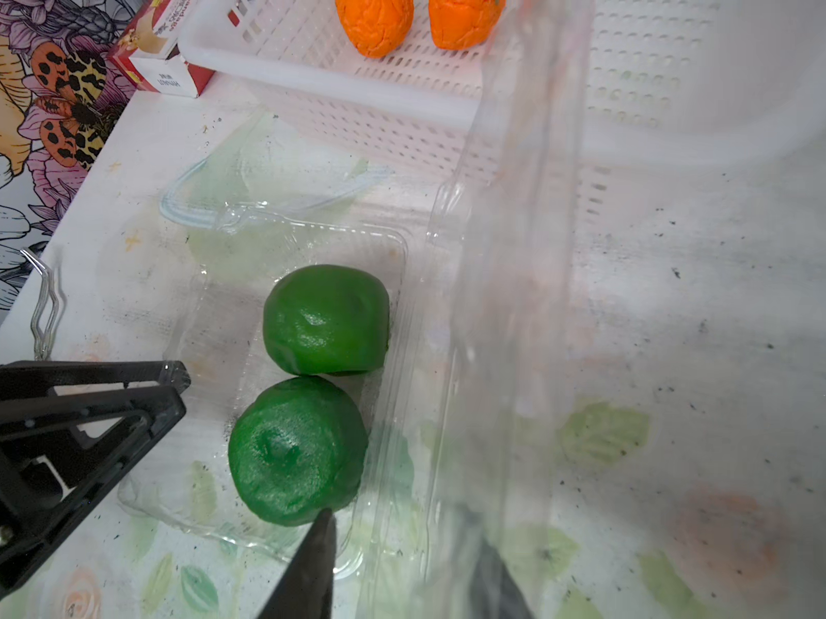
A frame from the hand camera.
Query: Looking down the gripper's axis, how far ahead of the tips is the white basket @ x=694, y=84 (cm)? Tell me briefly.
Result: 20.3 centimetres in the pointing direction.
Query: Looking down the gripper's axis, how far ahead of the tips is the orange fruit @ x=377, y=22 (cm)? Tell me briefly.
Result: 28.6 centimetres in the pointing direction.
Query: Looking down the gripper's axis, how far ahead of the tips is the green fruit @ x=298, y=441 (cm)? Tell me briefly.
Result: 7.5 centimetres in the pointing direction.
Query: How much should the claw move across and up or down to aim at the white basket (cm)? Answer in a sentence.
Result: Jog 19.3 centimetres right and 11.6 centimetres up.
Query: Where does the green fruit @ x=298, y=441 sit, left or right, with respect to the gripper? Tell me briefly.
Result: Left, that's it.
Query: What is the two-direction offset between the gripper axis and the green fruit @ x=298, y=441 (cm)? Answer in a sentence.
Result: Move 5.0 centimetres left and 4.7 centimetres down.
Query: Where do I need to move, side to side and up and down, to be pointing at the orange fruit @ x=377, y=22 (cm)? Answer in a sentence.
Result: It needs 1.4 centimetres left and 16.4 centimetres up.
